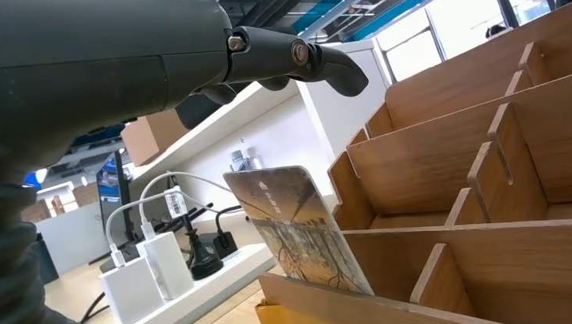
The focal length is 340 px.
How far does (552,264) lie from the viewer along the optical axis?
0.09 m

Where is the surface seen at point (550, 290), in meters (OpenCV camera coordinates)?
(0.070, 0.034, 0.091)

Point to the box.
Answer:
(156, 144)

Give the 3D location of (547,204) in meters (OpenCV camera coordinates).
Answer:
(0.113, 0.019, 0.150)

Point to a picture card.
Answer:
(297, 230)

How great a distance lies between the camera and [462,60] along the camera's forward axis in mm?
201

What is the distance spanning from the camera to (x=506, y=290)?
0.327 ft

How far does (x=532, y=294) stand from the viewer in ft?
0.31

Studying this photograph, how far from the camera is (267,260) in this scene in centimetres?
39.0

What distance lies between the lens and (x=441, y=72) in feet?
0.70

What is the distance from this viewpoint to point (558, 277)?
8.9 cm

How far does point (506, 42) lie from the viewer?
0.595ft
